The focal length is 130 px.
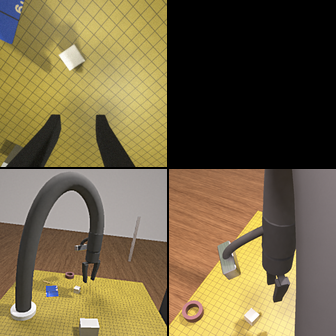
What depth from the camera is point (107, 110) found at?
22.3 centimetres

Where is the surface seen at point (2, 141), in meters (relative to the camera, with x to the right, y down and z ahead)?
(-0.157, 0.113, 0.260)

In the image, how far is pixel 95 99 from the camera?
217 millimetres

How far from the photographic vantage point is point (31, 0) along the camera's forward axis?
0.174 meters

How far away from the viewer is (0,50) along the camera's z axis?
0.654ft

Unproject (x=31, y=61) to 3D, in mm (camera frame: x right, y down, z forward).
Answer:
(-80, -33, 202)

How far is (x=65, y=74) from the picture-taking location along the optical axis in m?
0.205

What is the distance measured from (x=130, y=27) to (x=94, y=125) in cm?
17.1

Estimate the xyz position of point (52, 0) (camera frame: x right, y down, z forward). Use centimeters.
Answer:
(-4.1, -10.9, 17.2)

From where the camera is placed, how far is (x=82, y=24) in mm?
179

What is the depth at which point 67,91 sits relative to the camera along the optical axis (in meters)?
0.215

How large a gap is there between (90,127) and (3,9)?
22.5 centimetres

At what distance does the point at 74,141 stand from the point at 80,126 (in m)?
0.037

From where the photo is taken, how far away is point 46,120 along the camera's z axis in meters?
0.237

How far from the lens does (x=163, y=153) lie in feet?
0.813
